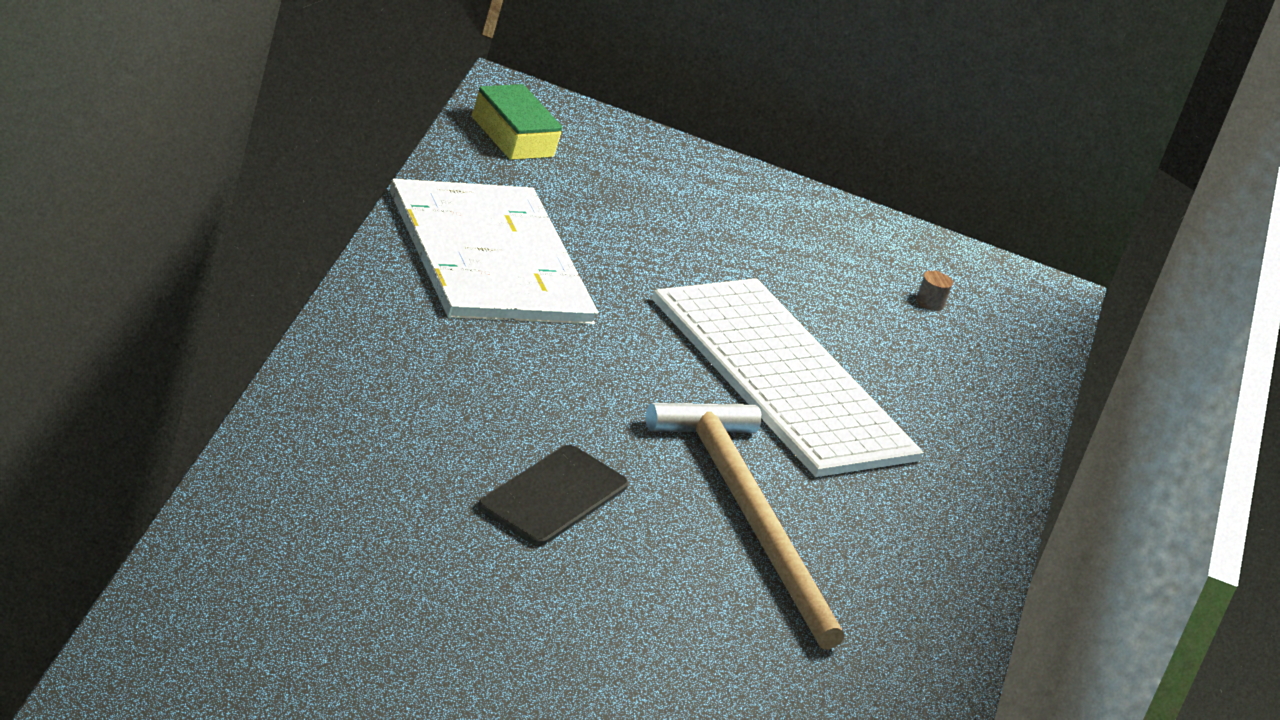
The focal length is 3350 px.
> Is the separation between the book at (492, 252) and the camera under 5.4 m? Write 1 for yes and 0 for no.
1
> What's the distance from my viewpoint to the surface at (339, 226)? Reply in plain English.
It's 5.1 m away.
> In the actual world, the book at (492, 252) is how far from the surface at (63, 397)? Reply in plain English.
approx 0.5 m
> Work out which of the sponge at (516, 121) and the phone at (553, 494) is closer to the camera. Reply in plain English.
Closer: the phone
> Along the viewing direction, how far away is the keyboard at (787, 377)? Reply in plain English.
Around 3.3 m.
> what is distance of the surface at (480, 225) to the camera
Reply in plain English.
The depth is 3.4 m.
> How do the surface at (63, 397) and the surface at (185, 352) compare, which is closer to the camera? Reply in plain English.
I'd say the surface at (63, 397).
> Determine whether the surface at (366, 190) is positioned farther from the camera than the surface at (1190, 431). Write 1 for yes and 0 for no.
1
